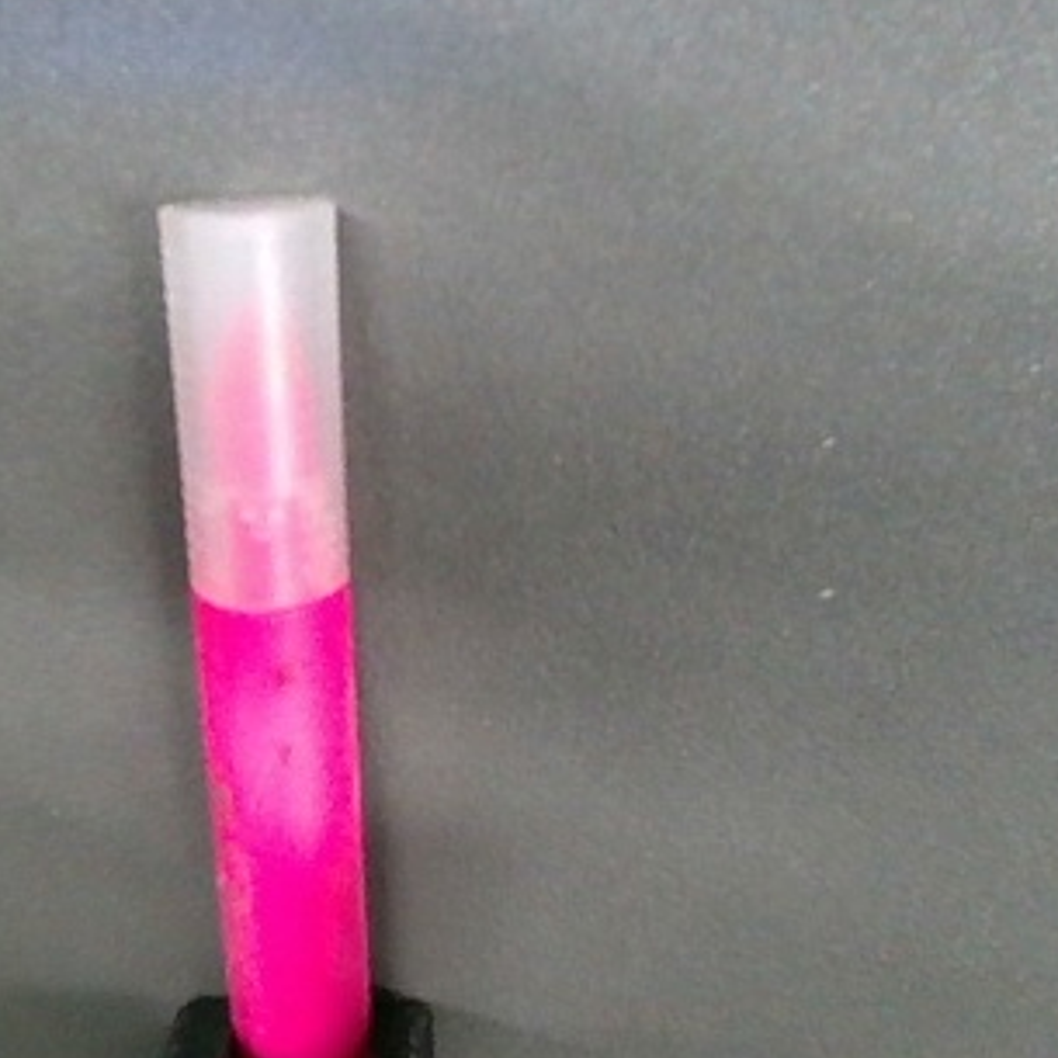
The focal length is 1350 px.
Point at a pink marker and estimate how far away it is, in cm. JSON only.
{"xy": [248, 265], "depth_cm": 11.4}
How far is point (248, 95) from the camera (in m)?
0.120
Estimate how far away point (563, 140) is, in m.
0.120
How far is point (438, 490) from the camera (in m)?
0.134
